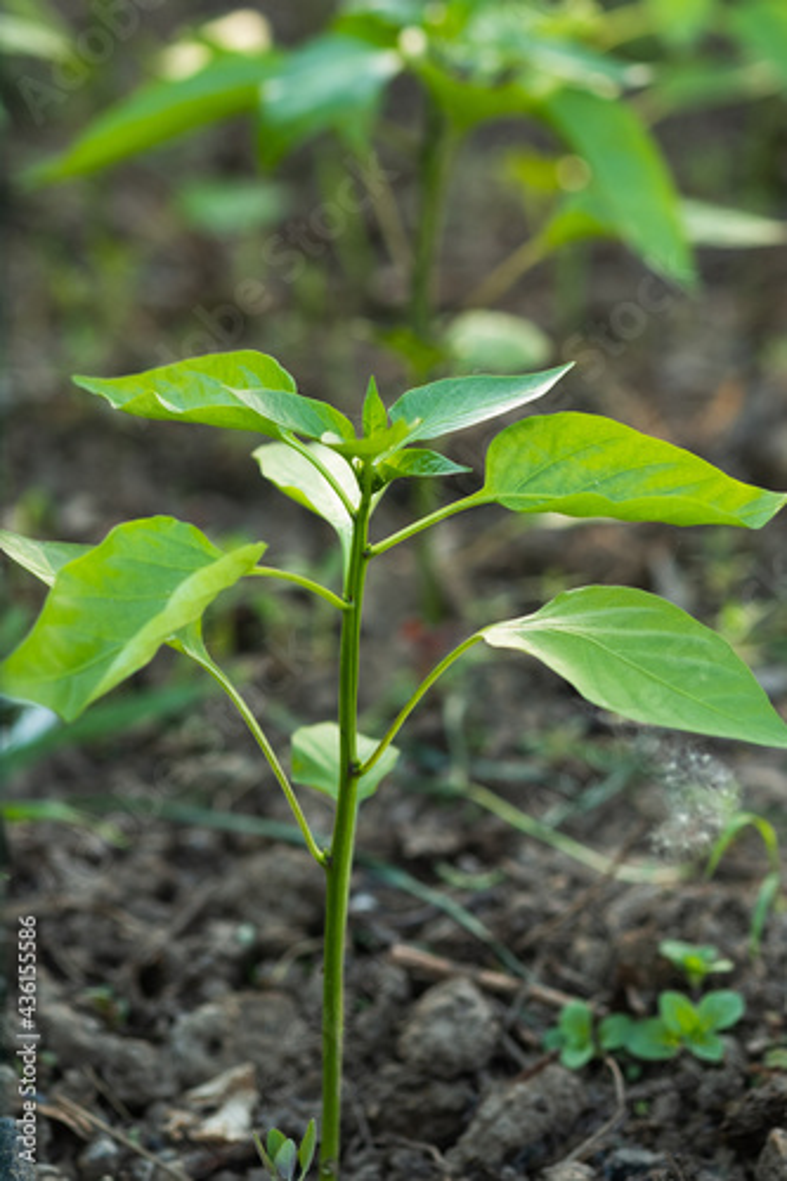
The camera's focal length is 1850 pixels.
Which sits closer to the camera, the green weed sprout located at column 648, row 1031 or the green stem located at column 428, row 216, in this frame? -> green weed sprout
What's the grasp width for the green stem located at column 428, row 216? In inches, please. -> 0.3
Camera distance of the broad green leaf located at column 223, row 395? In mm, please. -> 383
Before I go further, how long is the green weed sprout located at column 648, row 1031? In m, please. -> 0.049
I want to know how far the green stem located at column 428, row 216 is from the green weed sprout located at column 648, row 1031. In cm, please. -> 31.3
